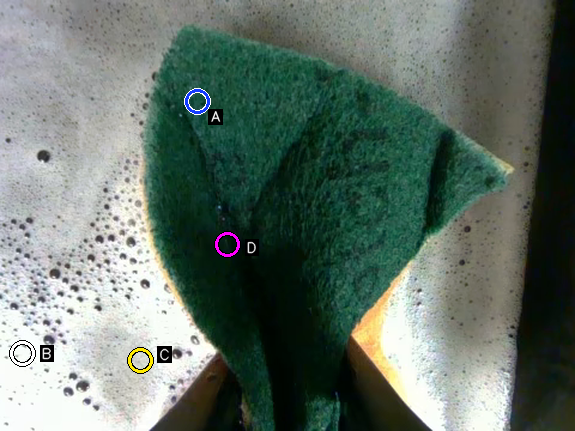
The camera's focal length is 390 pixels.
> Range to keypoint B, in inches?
3.9
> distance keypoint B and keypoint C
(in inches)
1.1
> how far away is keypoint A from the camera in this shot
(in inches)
3.2
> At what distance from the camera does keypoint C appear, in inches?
4.0
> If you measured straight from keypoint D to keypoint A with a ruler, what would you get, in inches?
1.2
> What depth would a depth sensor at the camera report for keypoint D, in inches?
3.3
